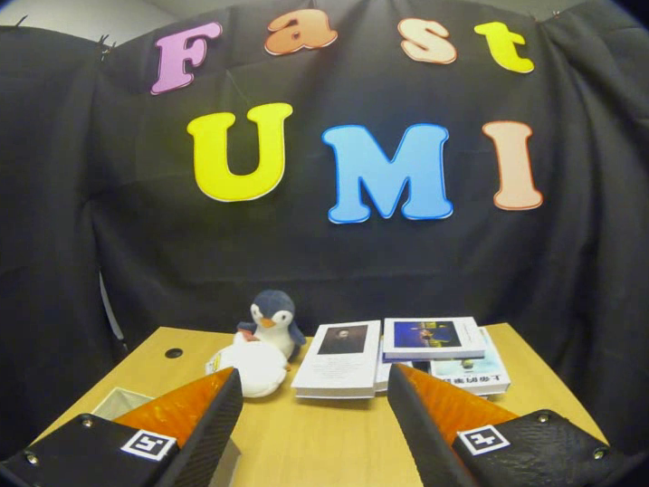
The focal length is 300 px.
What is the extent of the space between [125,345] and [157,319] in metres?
0.304

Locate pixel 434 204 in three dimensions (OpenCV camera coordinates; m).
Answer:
(0.318, -0.133, 0.815)

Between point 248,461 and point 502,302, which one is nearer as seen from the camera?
point 248,461

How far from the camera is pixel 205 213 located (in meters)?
0.884

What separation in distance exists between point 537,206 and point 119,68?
1.652m

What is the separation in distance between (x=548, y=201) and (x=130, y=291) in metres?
1.524

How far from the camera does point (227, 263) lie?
91.2cm

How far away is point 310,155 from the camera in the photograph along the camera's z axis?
0.824 m

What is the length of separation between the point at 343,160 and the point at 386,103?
0.242 m

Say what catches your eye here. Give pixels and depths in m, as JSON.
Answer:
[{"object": "toy penguin", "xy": [273, 321], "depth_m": 0.667}]

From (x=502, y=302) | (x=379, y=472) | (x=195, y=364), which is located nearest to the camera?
(x=379, y=472)

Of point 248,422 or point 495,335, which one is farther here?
point 495,335

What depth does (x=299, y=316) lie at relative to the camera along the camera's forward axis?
36.39 inches

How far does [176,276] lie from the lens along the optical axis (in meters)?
0.938

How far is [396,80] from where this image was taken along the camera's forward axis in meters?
0.751

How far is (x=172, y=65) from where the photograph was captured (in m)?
0.786

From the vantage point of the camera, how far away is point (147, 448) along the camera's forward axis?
5.7 cm

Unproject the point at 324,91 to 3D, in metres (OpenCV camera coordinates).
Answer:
(0.004, -0.521, 0.782)
